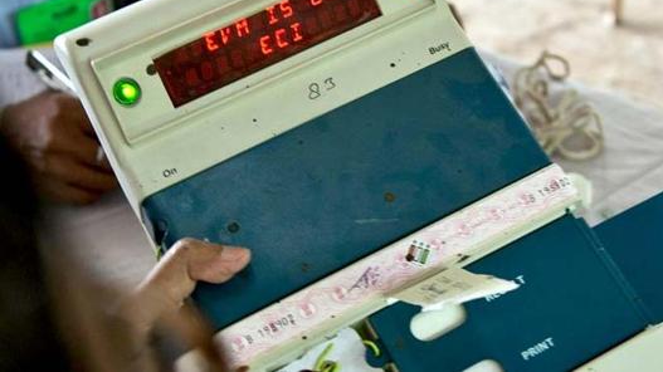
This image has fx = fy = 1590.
Check which of the white string at x=561, y=116 and the blue metal panel at x=350, y=181 is farther from the camera.
A) the blue metal panel
B) the white string
=> B
ok so the red led text display at x=267, y=37 and pixel x=598, y=151, which one is further away from the camera in this shot
A) the red led text display at x=267, y=37
B) pixel x=598, y=151
=> B
what is distance of the pink printed strip at x=399, y=265 to the camera
A) 44.6 inches
B) 21.0 inches
C) 30.6 inches
D) 14.4 inches
=> C
Compute the depth of pixel x=233, y=37 in camera coordinates.
A) 31.5 inches
B) 55.3 inches
C) 10.2 inches
D) 18.0 inches
=> A
depth of pixel x=659, y=226
A) 9.9 inches
B) 32.4 inches
C) 18.0 inches
=> B
Find the distance between pixel x=184, y=225 and the camera.
A) 21.3 inches
B) 30.7 inches
=> B
I'd like to know the distance between the blue metal panel at x=350, y=181 and the red led text display at x=267, y=37.
A) 4.9 inches
B) 7.1 inches
C) 3.4 inches
=> C
